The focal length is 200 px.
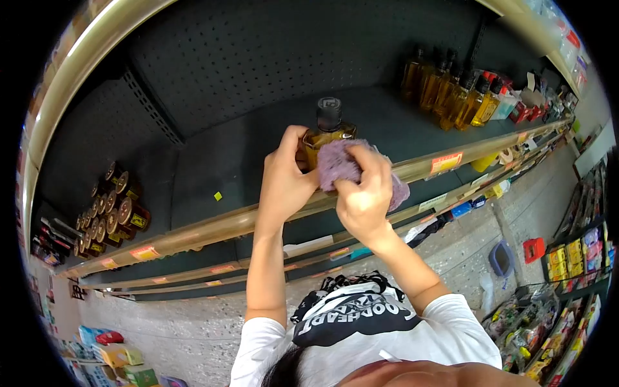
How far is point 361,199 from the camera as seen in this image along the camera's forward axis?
0.226 m

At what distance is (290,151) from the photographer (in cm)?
23.8

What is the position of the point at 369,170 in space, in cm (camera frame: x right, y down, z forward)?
(5.6, -2.9, 21.4)

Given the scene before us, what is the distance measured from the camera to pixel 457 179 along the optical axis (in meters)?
0.689

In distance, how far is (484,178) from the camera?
0.629 m

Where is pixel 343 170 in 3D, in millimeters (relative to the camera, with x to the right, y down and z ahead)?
(27, -28, 216)

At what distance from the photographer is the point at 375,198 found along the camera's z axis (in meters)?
0.226

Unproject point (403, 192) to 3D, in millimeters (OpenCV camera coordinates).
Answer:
(129, -6, 284)

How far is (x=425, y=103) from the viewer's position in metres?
0.391

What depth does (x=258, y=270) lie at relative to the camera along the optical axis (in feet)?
0.934

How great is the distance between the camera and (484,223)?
140.6 centimetres

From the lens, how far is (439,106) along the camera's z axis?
14.53 inches
